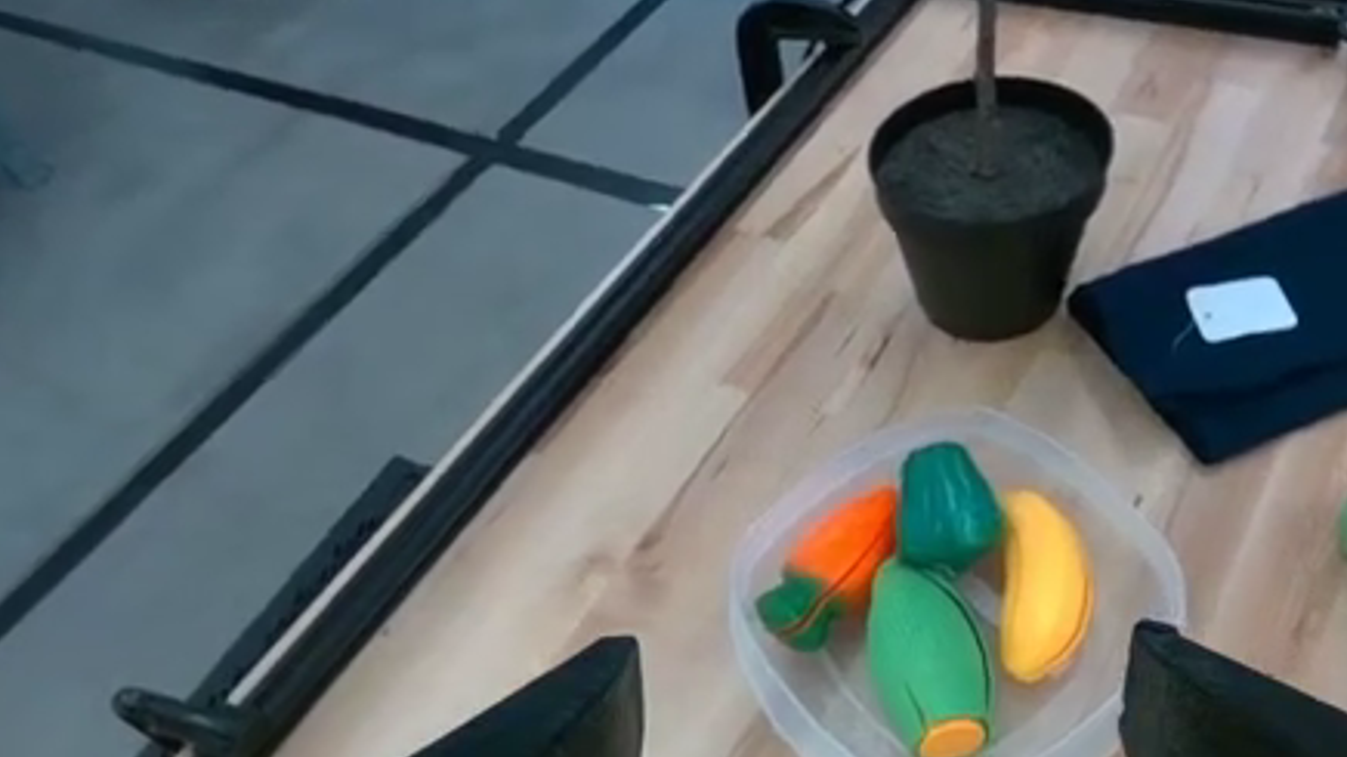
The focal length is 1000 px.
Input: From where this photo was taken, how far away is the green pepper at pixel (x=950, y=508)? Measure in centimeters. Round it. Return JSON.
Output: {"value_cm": 43}
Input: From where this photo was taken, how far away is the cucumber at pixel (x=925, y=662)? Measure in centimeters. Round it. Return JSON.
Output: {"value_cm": 40}
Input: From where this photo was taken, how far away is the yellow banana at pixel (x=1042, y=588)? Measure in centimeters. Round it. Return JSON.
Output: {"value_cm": 42}
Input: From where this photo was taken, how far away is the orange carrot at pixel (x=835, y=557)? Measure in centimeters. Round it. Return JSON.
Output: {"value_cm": 44}
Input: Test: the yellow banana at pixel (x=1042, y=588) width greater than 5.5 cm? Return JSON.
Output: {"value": false}
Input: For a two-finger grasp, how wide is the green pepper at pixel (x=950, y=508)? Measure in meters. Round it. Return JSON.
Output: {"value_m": 0.04}
